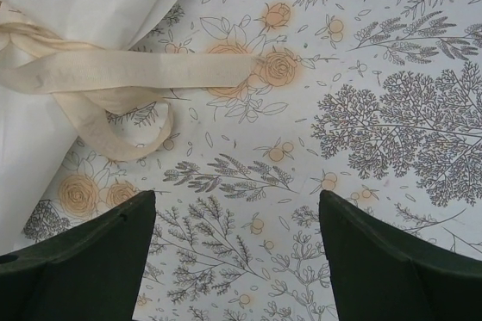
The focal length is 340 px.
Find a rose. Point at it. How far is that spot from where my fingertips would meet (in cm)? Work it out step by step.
Where the fingertips would meet: pixel (235, 198), depth ≈ 14.9 cm
Rose: pixel (78, 189), depth ≈ 29.9 cm
Forward = object depth - fingertip depth = 29.9 - 14.9 = 15.0 cm
Right of the fingertips ≈ -14.1 cm
Down from the fingertips ≈ 1.2 cm
Straight-line distance = √(forward² + right² + down²) = √(15.0² + (-14.1)² + 1.2²) = 20.6 cm
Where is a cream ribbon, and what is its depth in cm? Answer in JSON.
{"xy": [94, 81], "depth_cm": 21.9}
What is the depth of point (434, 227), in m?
0.261
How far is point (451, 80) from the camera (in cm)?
24.5
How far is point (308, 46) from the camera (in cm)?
25.6
